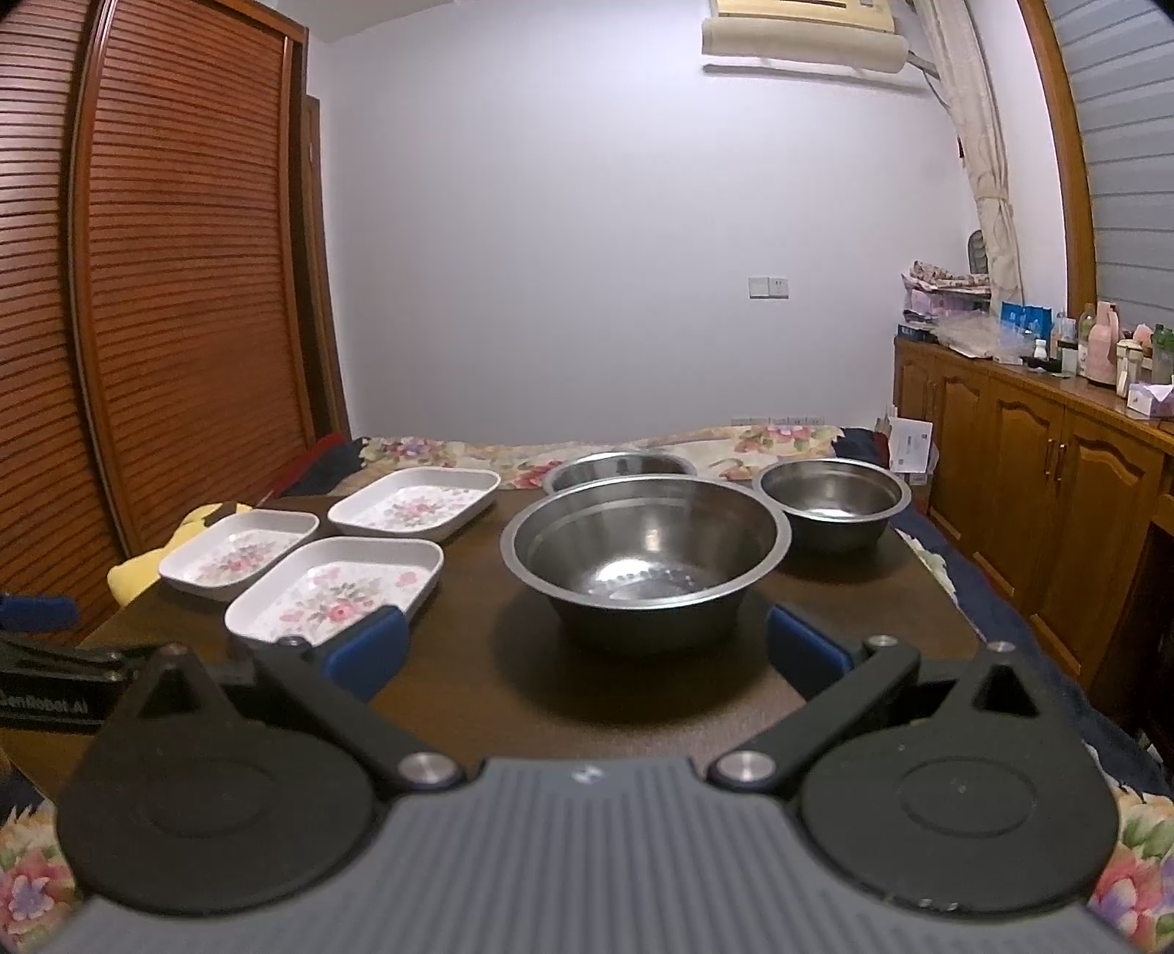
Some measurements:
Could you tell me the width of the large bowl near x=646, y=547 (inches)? 5.9 inches.
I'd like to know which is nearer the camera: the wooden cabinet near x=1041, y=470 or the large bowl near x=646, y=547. The large bowl.
